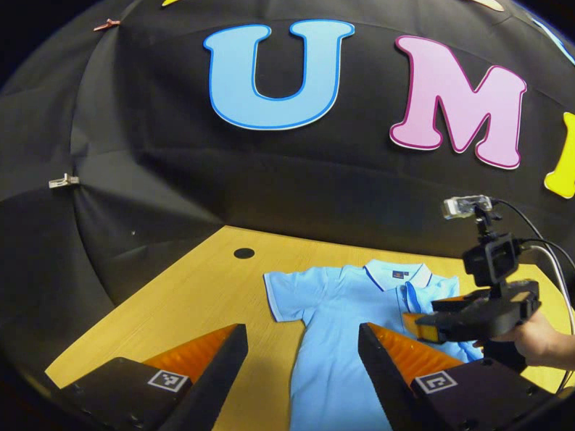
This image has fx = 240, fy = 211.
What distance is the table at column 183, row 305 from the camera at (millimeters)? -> 369 mm.
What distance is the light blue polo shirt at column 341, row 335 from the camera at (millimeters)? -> 312 mm.
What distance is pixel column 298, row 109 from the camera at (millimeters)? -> 425 mm.
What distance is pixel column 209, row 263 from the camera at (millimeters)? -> 514 mm.
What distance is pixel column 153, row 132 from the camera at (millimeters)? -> 536 mm.
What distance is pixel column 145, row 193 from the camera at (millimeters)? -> 585 mm.
